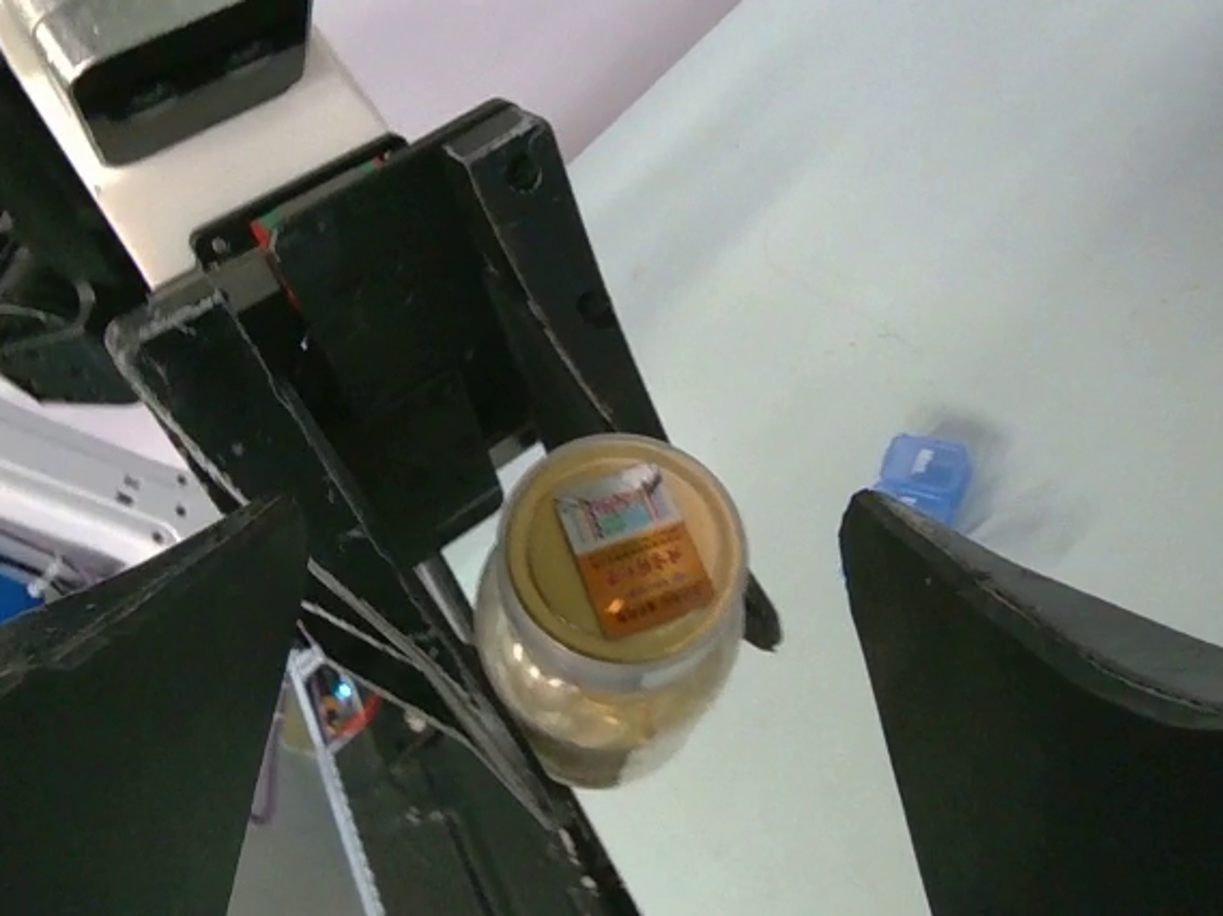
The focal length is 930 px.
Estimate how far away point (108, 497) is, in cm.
48.3
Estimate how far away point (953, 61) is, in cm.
64.0
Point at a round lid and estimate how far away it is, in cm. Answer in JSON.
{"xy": [624, 538], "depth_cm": 14.6}
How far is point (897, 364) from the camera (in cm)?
53.9
